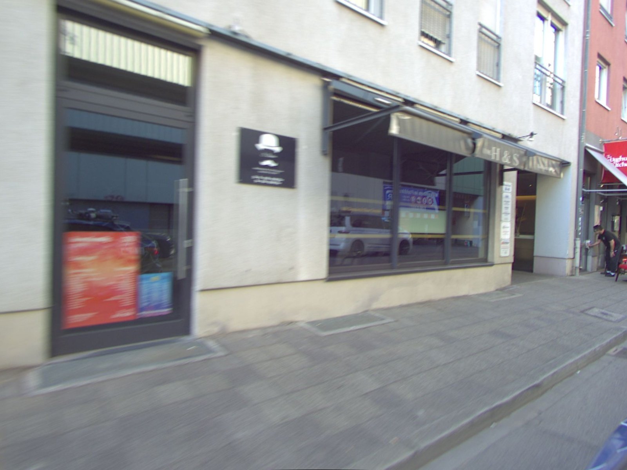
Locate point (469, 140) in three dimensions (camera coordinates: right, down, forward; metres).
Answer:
(2.04, -1.19, 5.04)

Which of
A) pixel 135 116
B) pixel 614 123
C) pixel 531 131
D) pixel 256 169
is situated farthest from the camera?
pixel 614 123

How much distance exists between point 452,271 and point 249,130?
4.57 meters

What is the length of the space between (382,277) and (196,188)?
10.1 feet

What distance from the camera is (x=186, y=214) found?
4.15 meters

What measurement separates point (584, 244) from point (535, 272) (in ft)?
4.94

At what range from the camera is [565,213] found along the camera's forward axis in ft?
34.9

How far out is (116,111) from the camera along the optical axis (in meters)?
3.69

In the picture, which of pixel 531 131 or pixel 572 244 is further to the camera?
pixel 572 244

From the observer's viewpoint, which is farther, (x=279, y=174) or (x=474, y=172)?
(x=474, y=172)

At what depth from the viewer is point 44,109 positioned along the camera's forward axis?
3256mm

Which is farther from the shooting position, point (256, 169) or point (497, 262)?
point (497, 262)

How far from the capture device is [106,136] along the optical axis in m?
9.80

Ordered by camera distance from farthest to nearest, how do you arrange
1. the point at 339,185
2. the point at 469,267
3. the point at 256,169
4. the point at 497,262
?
the point at 339,185
the point at 497,262
the point at 469,267
the point at 256,169

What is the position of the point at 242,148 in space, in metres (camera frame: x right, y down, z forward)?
(-0.79, -0.93, 4.35)

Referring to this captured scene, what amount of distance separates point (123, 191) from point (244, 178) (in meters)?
1.23

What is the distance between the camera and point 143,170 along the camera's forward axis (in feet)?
12.4

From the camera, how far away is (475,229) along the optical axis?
8.62 m

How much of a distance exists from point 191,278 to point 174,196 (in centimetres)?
85

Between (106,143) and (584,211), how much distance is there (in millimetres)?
12897

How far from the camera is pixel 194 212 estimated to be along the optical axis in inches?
165

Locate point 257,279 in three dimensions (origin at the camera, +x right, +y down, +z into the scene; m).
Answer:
(-0.65, 0.50, 4.54)

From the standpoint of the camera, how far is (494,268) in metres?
8.05
